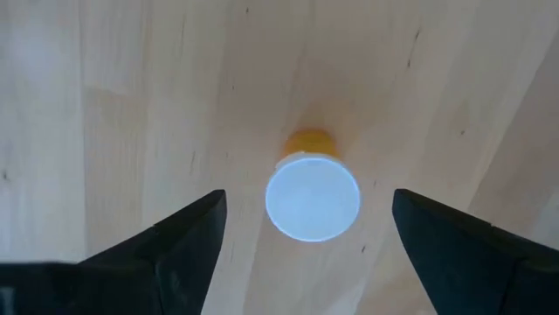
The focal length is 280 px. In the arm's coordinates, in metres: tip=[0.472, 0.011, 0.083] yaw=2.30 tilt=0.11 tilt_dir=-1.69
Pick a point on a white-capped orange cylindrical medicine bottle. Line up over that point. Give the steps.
White-capped orange cylindrical medicine bottle: pixel (312, 190)
Where the gripper would land: (303, 182)
Gap right in the picture ≈ 0.004 m
Gap up in the picture ≈ -0.003 m
Picture right, in the arm's axes = (cos(yaw), sin(yaw)) = (cos(2.30), sin(2.30)) = (-0.666, 0.746)
Picture up, in the arm's axes = (-sin(yaw), cos(yaw)) = (-0.746, -0.666)
Move = gap right * picture right + gap up * picture up = 0.004 * (-0.666, 0.746) + (-0.003) * (-0.746, -0.666) = (0.000, 0.005) m
Goal = tip + move = (0.472, 0.011) + (0.000, 0.005) = (0.472, 0.016) m
Distance to move = sqrt(0.000^2 + 0.005^2) = 0.005 m
Lined up already (within 0.02 m)? 0.005 < 0.02, so yes
